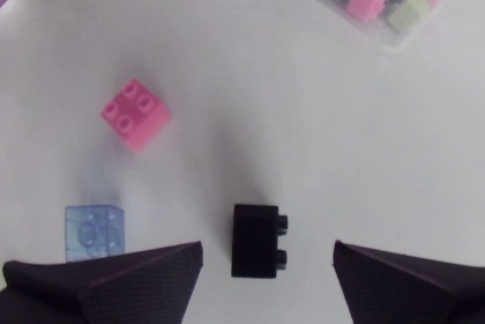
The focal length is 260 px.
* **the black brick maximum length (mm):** 31
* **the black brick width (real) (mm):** 19
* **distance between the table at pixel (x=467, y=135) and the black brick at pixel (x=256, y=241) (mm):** 184
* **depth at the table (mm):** 166
